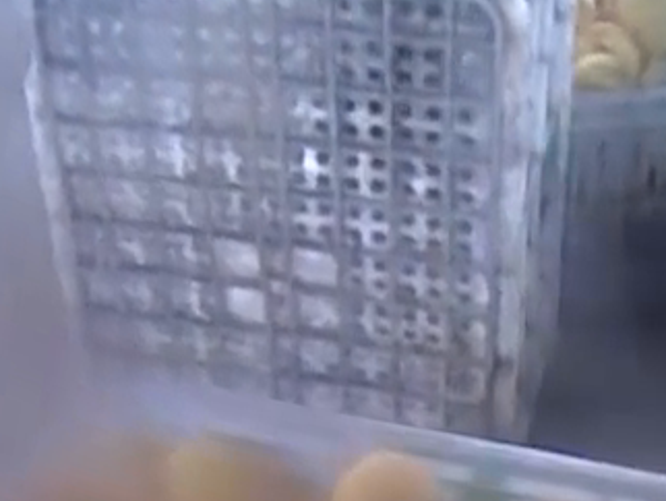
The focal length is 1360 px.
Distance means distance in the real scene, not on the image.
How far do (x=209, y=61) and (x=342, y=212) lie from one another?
146mm

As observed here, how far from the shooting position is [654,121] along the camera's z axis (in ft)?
4.583

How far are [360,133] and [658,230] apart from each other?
0.606 m

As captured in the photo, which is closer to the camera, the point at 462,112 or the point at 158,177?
the point at 462,112

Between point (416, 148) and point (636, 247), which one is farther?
point (636, 247)

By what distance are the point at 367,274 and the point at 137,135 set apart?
0.200m

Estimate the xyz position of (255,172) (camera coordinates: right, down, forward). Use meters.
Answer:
(-0.057, -0.057, 1.010)

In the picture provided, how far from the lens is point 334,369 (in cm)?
108.9

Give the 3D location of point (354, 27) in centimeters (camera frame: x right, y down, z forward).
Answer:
(1.5, -14.9, 91.9)

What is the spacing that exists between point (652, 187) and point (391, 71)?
590 millimetres

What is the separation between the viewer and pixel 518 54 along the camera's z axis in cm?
90.5

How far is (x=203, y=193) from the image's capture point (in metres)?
1.029

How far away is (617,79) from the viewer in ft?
4.505

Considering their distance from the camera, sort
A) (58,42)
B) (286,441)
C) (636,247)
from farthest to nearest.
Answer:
(636,247), (58,42), (286,441)

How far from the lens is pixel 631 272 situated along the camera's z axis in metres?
1.520

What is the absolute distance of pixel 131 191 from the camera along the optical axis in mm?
1056

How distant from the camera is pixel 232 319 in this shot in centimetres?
108.7

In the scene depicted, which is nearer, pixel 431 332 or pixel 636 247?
pixel 431 332

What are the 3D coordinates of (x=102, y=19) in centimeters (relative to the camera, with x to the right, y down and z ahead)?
(-16.3, -16.3, 97.5)

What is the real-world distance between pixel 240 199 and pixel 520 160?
0.215 m

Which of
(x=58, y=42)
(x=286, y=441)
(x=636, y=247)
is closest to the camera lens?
(x=286, y=441)

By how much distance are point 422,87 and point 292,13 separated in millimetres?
102

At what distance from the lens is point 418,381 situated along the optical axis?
3.492ft
